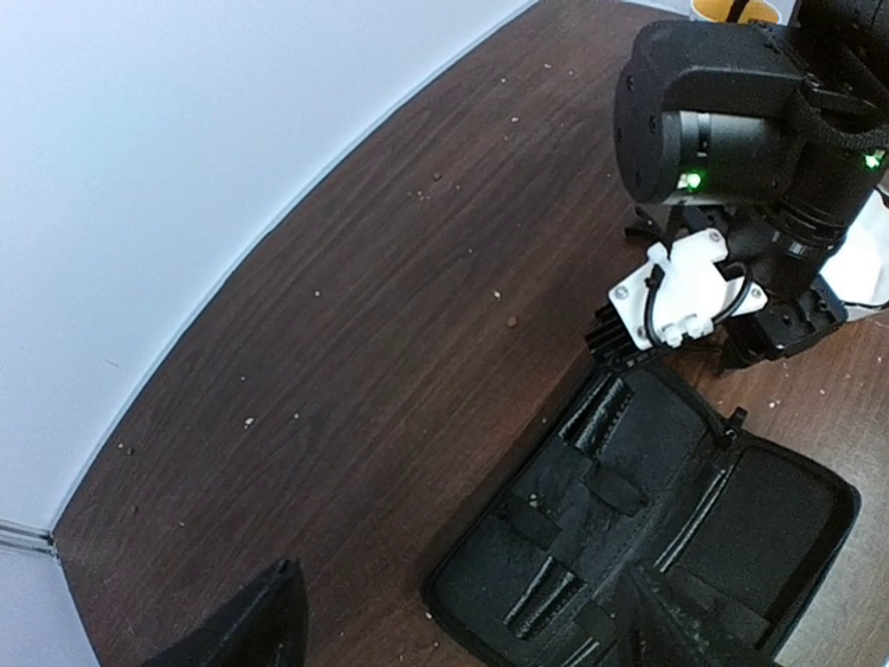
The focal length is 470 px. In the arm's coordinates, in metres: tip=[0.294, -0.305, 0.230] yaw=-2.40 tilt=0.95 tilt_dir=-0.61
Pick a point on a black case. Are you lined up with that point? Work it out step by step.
Black case: at (646, 489)
Spot straight below the gripper: (554, 579)
Gap right in the image ≈ 0.062 m
Gap up in the image ≈ 0.053 m
Image right, in the arm's axes = (cos(yaw), sin(yaw)) = (cos(-2.40), sin(-2.40)) = (-0.737, -0.675)
Image up, in the arm's axes = (-sin(yaw), cos(yaw)) = (0.675, -0.737)
Move = gap right × image right + gap up × image up = 0.062 × (-0.737, -0.675) + 0.053 × (0.675, -0.737) = (-0.010, -0.081) m
Target = tip + move = (0.294, -0.305) + (-0.010, -0.081) = (0.284, -0.386) m
Length of the move = √((-0.010)² + (-0.081)²) = 0.082 m
Lined up (within 0.02 m)? 0.082 ≥ 0.02, so no
